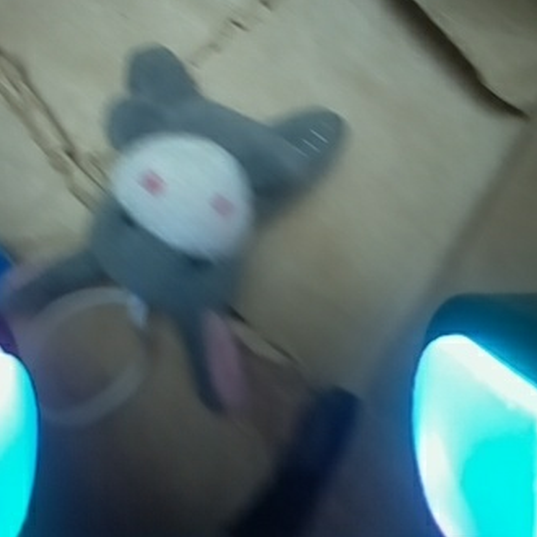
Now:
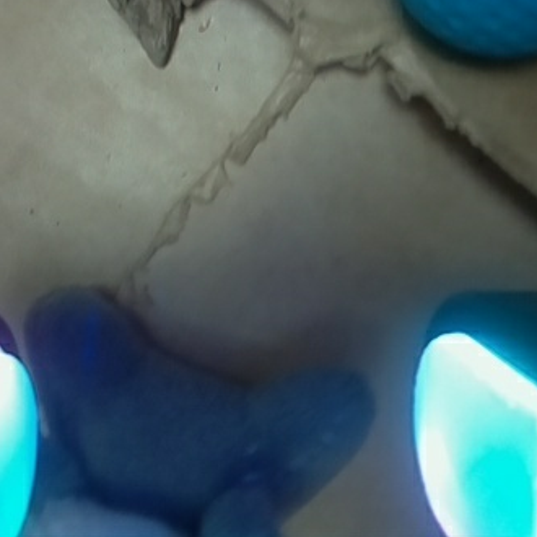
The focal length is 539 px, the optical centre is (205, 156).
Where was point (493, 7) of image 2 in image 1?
out of view
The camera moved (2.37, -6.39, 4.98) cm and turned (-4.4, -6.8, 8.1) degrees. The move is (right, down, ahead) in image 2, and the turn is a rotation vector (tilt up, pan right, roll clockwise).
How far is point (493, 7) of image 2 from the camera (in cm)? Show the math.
Same point in image 1: out of view, so can't triangulate
Depth ≈ 7.9 cm
